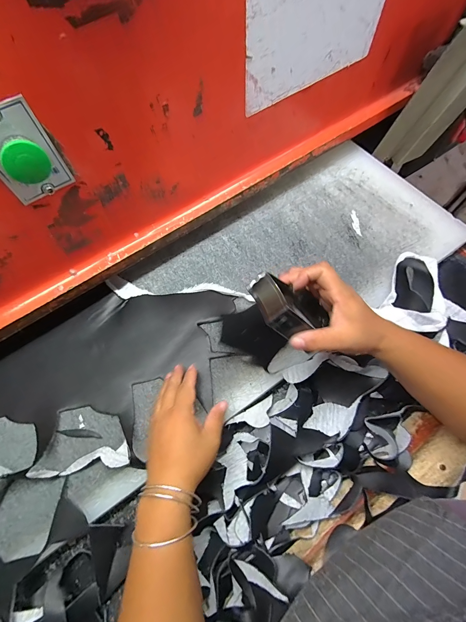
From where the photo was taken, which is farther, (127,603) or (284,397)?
(284,397)

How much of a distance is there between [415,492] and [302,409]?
0.510 ft

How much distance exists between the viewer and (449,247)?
53.9cm

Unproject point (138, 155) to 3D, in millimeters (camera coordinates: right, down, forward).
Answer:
(-116, -190, 354)

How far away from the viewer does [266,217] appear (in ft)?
1.807

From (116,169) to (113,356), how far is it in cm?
26.4

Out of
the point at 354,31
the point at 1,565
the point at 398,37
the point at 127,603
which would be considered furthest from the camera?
the point at 398,37

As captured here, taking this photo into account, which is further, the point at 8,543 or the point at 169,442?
the point at 8,543

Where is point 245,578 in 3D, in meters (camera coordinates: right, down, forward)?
(0.014, 0.309, 0.333)

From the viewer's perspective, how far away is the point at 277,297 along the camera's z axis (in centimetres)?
31.2

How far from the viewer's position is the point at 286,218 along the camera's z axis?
0.547 meters

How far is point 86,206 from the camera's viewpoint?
1.182ft

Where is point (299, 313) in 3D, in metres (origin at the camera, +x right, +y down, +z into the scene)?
(0.092, 0.004, 0.397)

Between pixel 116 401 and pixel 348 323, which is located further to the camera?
pixel 116 401

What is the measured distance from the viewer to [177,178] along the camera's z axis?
1.357 feet

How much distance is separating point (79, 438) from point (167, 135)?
1.362ft

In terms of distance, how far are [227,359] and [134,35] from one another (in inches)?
14.97

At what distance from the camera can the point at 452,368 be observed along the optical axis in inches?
12.56

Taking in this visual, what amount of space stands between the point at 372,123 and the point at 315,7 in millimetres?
297

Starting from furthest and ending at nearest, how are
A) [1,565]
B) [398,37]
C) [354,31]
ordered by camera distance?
[398,37]
[354,31]
[1,565]

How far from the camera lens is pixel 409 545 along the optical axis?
0.213 meters

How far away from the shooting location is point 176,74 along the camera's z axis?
31.2cm

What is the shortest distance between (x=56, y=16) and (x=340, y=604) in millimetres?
490
